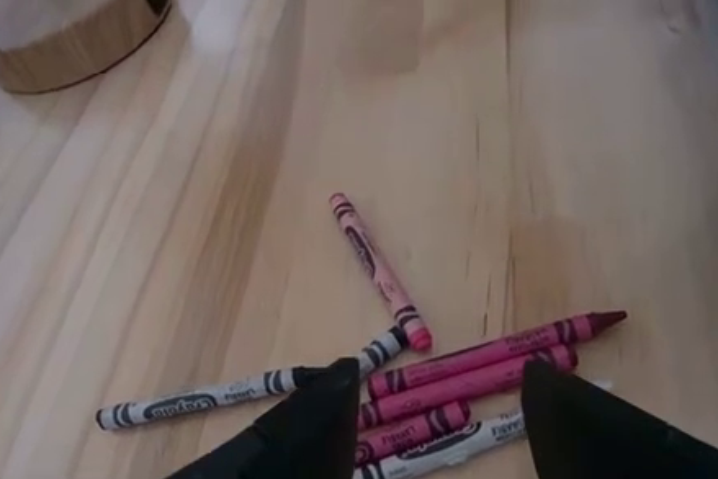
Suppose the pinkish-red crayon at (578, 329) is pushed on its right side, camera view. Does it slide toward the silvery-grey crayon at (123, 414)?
yes
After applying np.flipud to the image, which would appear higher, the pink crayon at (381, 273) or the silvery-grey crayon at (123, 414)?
the silvery-grey crayon
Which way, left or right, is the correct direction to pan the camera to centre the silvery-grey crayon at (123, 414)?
left
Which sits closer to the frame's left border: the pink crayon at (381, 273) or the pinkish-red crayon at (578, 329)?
the pink crayon
